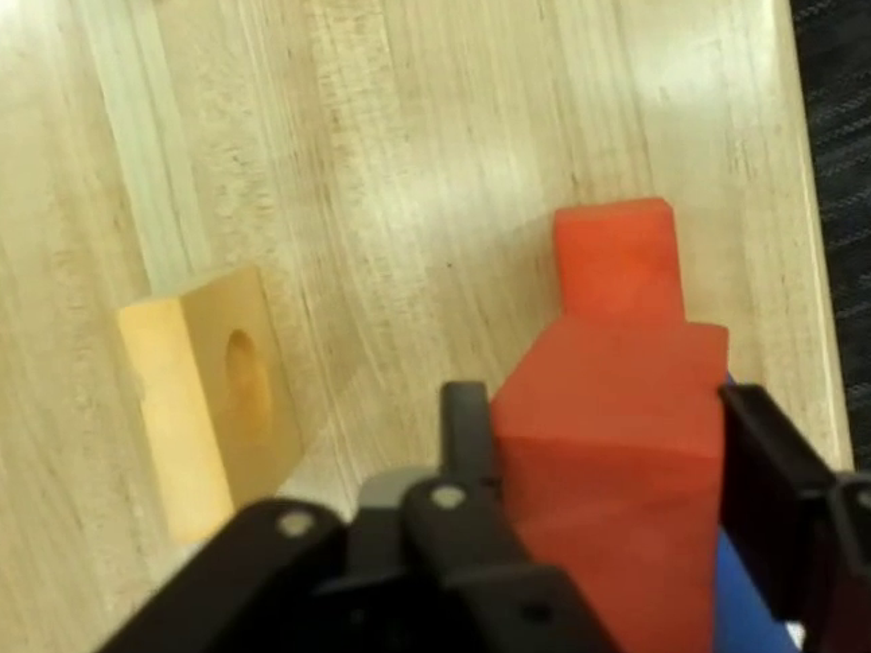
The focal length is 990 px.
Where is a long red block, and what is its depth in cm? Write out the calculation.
Position in the image: (619, 260)
Endpoints: (558, 271), (678, 258)
Size in the image = √((678 − 558)² + (271 − 258)²) = 121 px
Physical size ≈ 3.7 cm
Distance from the camera = focal length × physical size / size in the image = 990 × 3.7 / 121 = 30.3 cm
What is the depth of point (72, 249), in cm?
36.9
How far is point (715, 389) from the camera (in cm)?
16.3
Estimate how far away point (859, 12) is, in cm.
122.4
